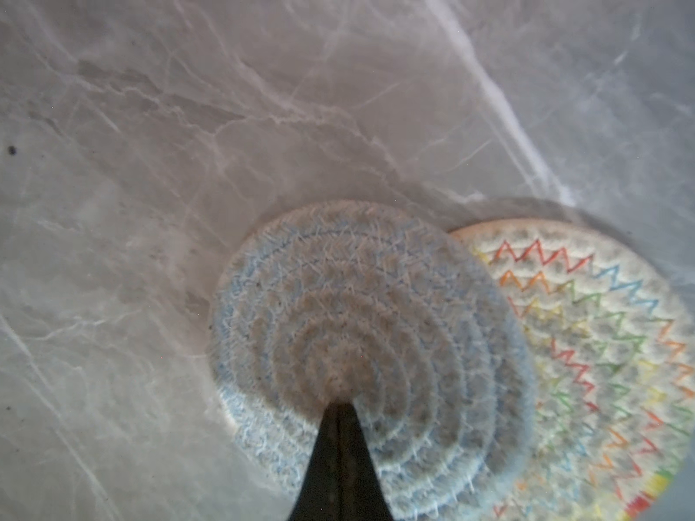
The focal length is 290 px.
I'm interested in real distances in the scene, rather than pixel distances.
What's the length of the vector from point (320, 268) to point (302, 138)?
~1.7 inches.
What is the direct line distance between point (229, 154) and point (430, 211)?
~2.8 inches.
Please report the distance between the lens and point (430, 211).
~3.8 inches.
quick q: point (229, 154) under 9 inches from the cam? Answer yes or no.
Yes.
Determine whether point (242, 426) is located at a distance greater than 6 inches from the camera. Answer yes or no.
No.
Need depth of point (302, 138) from the camera.
~3.8 inches.
Looking at this photo, what's the depth of point (306, 305)?
~3.5 inches.
How far does point (320, 268) lie from the point of view of this shot?
~3.4 inches.
